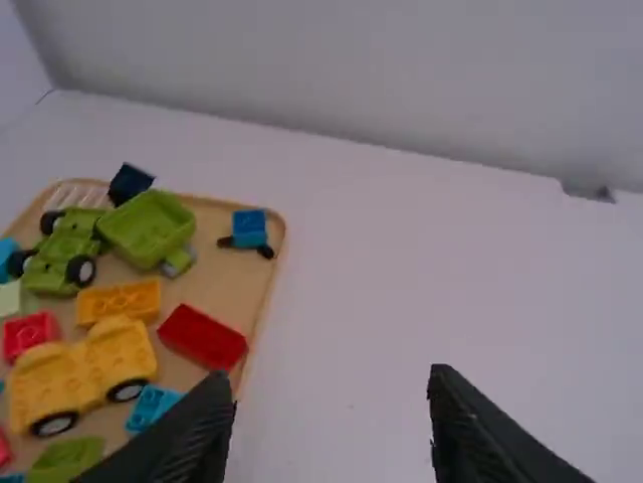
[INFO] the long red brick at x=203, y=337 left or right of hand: Left
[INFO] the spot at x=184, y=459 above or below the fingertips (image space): Below
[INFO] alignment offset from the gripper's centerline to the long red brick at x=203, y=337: Left 3.9 inches / down 5.1 inches
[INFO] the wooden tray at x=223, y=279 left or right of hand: Left
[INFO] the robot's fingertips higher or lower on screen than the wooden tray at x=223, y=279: Lower
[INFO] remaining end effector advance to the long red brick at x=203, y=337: 6.9 inches
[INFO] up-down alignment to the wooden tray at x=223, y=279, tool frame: Down 4.7 inches
